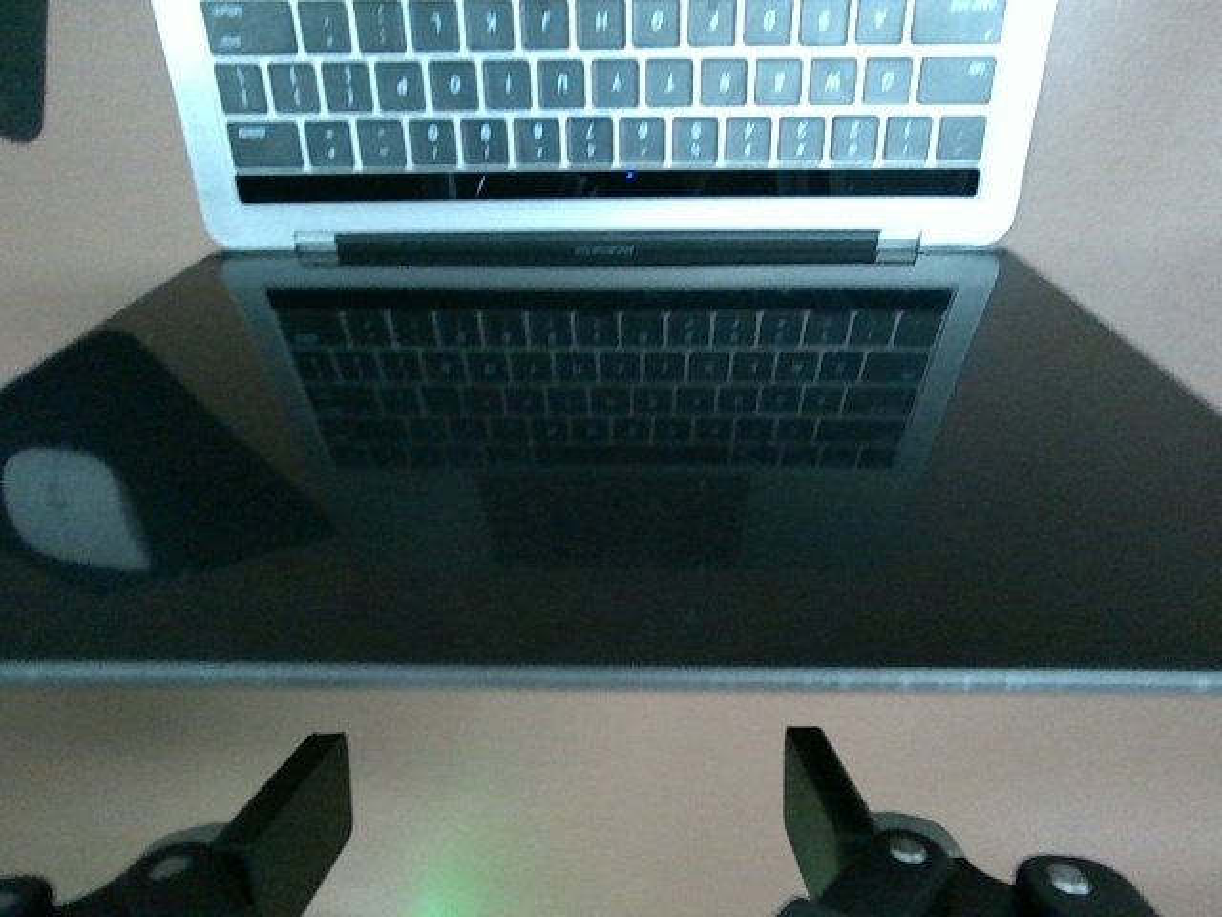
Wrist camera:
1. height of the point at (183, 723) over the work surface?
Its height is 0.0 inches.
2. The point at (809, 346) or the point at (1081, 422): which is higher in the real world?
The point at (1081, 422) is higher.
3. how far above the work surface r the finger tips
I'd estimate 6.6 inches.
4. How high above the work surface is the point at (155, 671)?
Its height is 8.0 inches.
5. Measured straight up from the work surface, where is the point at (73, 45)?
It's 0.0 inches up.
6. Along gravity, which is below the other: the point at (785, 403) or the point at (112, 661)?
It's the point at (785, 403).
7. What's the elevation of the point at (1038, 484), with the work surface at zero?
Its height is 6.1 inches.
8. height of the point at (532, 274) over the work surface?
Its height is 1.1 inches.
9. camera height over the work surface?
It's 11.5 inches up.
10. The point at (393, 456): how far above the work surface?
It's 5.6 inches up.
